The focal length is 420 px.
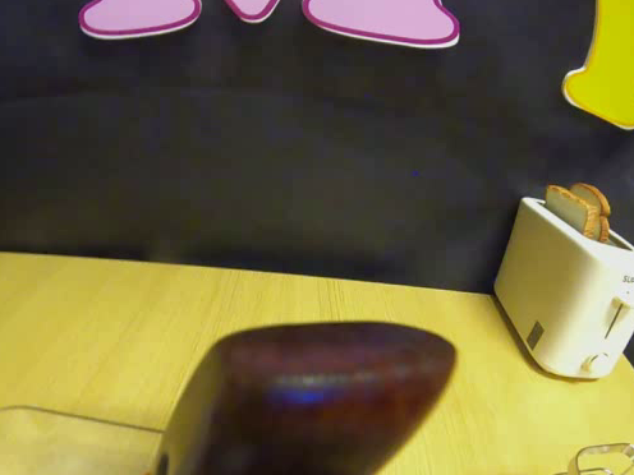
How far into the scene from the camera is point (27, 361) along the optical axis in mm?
309

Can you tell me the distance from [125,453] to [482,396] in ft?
1.091

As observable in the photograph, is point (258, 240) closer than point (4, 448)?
No

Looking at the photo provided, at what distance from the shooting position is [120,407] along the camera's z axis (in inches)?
11.16

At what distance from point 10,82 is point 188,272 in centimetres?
34.1

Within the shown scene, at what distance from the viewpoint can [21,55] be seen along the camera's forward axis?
29.7cm

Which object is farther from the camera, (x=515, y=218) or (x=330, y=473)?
(x=515, y=218)

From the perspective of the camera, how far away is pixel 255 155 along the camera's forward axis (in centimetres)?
42.7

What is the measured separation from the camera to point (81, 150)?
384 millimetres

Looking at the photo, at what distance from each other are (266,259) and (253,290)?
53mm

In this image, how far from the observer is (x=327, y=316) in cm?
46.0

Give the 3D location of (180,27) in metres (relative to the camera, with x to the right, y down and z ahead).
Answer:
(-0.102, -0.224, 0.320)

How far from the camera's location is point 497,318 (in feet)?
1.658

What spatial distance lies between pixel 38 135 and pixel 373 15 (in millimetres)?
368

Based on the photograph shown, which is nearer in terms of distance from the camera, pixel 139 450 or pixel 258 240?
pixel 139 450

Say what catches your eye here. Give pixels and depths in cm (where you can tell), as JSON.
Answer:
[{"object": "dark wooden spoon", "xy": [295, 432], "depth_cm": 4.6}, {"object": "wooden table", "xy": [129, 342], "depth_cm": 36.6}, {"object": "white toaster", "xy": [570, 298]}]

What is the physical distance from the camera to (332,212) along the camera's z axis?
0.483 m

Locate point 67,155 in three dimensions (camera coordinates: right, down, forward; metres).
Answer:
(-0.261, -0.114, 0.383)
